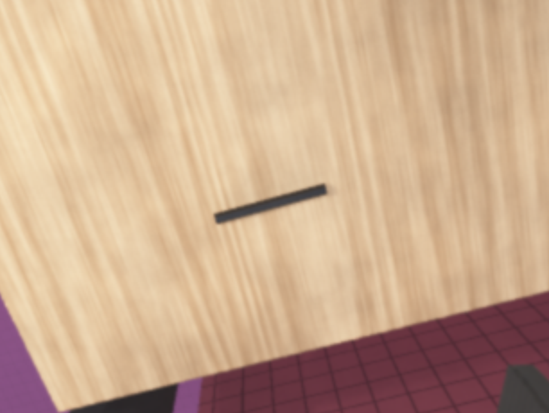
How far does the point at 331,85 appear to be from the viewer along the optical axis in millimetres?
336

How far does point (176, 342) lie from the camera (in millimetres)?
376

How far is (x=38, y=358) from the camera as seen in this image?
37.4cm

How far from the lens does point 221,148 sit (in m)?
0.343

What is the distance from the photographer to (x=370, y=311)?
37.7 cm

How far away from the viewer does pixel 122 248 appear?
0.356 m

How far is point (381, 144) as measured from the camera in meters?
0.347

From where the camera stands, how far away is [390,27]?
330 mm
